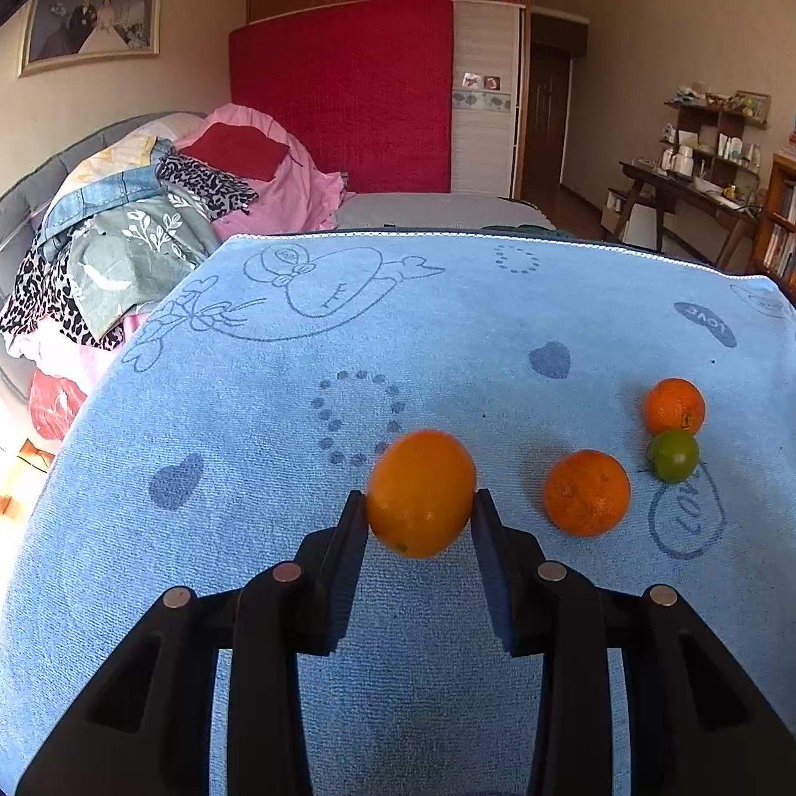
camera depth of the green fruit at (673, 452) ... 16 cm
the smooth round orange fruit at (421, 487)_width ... 3 cm
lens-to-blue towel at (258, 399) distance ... 21 cm
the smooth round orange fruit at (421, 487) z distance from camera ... 11 cm
